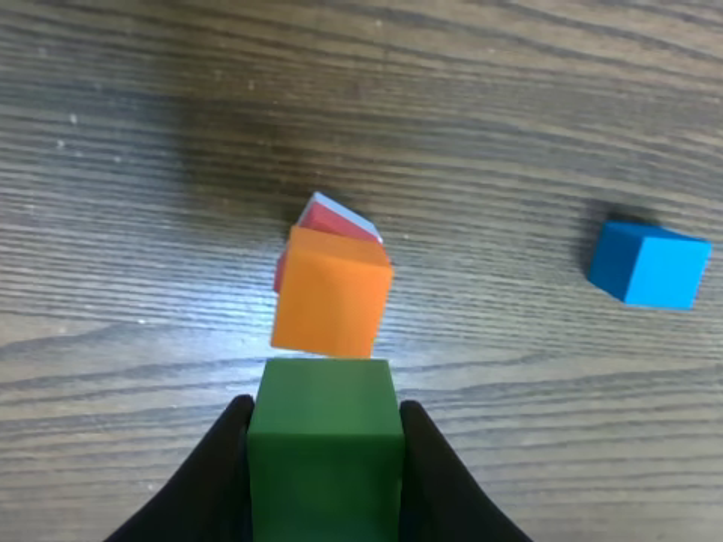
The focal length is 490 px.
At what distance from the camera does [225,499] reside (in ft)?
0.23

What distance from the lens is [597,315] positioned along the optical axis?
218mm

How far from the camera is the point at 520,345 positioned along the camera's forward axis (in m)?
0.22

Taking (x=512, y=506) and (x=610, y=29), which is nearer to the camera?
(x=610, y=29)

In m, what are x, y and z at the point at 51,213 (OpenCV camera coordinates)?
(-0.118, -0.022, 0.178)

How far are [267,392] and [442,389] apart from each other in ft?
0.47

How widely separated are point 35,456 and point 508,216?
23.1cm

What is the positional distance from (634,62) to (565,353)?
0.387ft

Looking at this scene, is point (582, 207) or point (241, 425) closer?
point (241, 425)

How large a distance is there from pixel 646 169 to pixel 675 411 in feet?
0.38

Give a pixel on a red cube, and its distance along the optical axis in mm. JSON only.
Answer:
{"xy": [314, 216], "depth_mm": 147}

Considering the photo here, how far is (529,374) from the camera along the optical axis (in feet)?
0.73

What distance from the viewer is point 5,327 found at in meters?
0.19

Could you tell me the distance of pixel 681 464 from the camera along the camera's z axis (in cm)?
24.8

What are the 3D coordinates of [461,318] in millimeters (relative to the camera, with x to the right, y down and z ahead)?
(42, 20, 211)

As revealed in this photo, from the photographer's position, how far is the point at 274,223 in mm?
190

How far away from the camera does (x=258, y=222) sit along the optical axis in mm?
189

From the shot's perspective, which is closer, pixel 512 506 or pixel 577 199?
pixel 577 199
